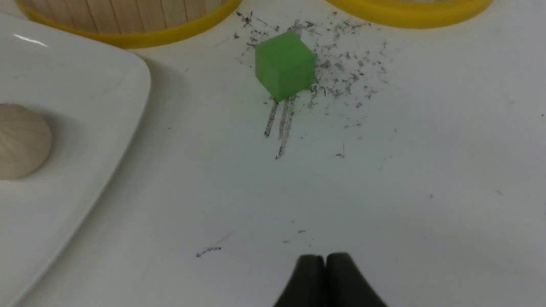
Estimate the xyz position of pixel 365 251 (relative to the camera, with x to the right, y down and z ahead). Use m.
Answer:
(0.062, 0.065, 0.304)

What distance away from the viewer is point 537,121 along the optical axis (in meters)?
0.367

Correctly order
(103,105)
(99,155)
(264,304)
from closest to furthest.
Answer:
(264,304), (99,155), (103,105)

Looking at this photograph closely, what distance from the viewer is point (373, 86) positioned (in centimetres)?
38.3

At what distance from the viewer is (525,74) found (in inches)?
15.57

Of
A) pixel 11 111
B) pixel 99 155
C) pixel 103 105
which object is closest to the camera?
pixel 11 111

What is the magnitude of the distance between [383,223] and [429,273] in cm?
4.4

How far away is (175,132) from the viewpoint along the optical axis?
0.353 m

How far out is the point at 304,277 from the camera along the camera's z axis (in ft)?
0.328

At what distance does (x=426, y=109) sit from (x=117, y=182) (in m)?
0.242

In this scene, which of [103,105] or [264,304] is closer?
[264,304]

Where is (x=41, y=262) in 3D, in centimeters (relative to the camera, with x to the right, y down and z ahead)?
(-14.0, 6.7, 29.2)

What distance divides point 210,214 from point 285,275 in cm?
6.5

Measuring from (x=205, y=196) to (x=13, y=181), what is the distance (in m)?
0.126

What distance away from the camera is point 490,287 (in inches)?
11.47

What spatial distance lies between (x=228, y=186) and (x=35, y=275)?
127 mm

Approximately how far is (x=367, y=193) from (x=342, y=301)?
24.5cm

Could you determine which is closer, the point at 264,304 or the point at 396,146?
the point at 264,304

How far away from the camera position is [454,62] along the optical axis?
0.401 meters

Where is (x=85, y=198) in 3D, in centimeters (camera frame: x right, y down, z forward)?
(-12.3, 3.0, 31.3)

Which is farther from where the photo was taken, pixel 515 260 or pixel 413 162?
pixel 413 162

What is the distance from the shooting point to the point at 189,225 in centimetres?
31.1

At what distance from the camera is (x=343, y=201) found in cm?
32.4
